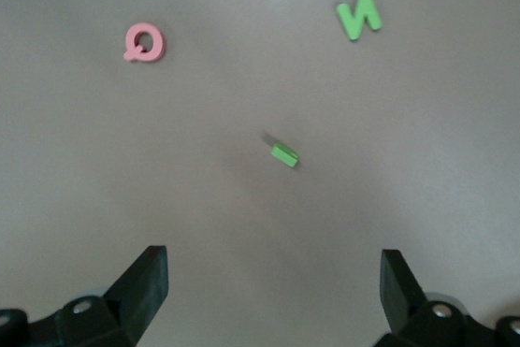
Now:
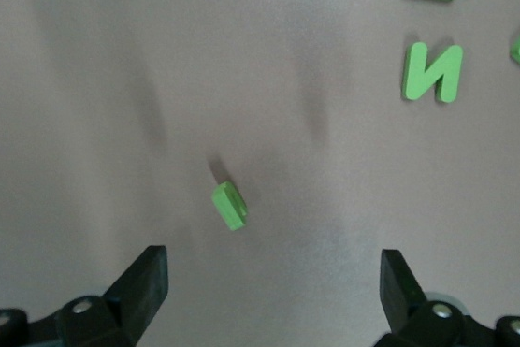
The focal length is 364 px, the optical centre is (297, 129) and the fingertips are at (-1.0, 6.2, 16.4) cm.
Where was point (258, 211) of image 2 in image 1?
[304, 151]
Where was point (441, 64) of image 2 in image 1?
[361, 8]
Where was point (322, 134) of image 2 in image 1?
[316, 88]
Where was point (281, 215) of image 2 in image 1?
[319, 147]
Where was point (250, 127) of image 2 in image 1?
[273, 105]
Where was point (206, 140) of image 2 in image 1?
[253, 126]
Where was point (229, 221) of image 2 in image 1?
[288, 162]
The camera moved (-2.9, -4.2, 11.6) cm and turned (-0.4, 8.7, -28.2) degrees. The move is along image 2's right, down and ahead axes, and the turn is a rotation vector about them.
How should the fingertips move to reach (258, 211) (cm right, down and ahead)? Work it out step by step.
In image 1: (304, 151)
Lens distortion: small
With the camera's turn undone = (304, 151) rotated by (0.4, -8.7, 28.2) degrees = (240, 136)
Disparity in y = 136 - 211 = -75 px
Pixels from centre = 136 - 129 = 7 px
Depth = (focal length * move down - pixels from centre * move ahead) / disparity = (364 * (-4.2) - 7 * 11.6) / (-75) = (-1528.8 - 81.2) / (-75) = -1610 / (-75) = 21.5 cm
Right of the camera = (x - centre x) * depth / focal length = (258 - 297) * 21.5 / 364 = -2.3 cm
Down from the camera = (y - centre y) * depth / focal length = (211 - 129) * 21.5 / 364 = 4.8 cm
Offset = (right, down, depth) - fingertips = (-2.3, 4.8, 21.5) - (-1.0, 6.2, 16.4) = (-1.3, -1.4, 5.1) cm
Between the fingers? no
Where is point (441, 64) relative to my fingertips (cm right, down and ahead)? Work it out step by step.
In image 1: (361, 8)
Lens distortion: small
With the camera's turn undone = (361, 8) rotated by (0.4, -8.7, 28.2) degrees = (356, 39)
Disparity in x = 356 - 441 = -85 px
Pixels from centre = 356 - 297 = 59 px
Depth = (focal length * move right - pixels from centre * move ahead) / disparity = (364 * (-2.9) - 59 * 11.6) / (-85) = (-1055.6 - 684.4) / (-85) = -1740 / (-85) = 20.5 cm
Right of the camera = (x - centre x) * depth / focal length = (441 - 297) * 20.5 / 364 = 8.1 cm
Down from the camera = (y - centre y) * depth / focal length = (64 - 129) * 20.5 / 364 = -3.7 cm
Offset = (right, down, depth) - fingertips = (8.1, -3.7, 20.5) - (-1.0, 6.2, 16.4) = (9.1, -9.9, 4.1) cm
Between the fingers? no
